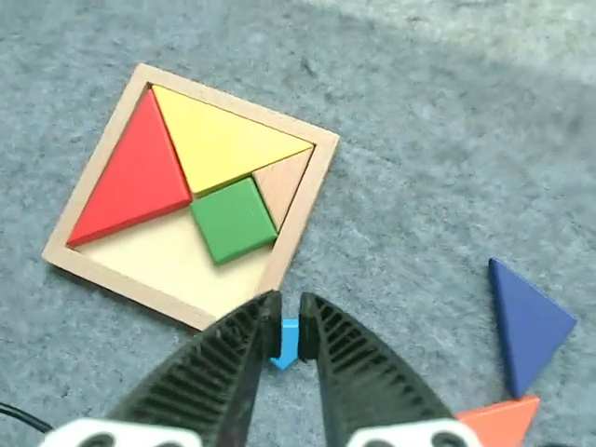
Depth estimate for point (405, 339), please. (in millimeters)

Approx. 209 millimeters.

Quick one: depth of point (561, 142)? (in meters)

Approx. 0.222 meters.

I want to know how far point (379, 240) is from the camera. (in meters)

Approx. 0.218 meters.

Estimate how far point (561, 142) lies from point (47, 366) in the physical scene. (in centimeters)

Approx. 29.1 centimeters.

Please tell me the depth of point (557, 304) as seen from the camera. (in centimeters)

Approx. 20.6 centimeters.

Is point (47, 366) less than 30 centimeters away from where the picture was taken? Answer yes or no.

Yes.

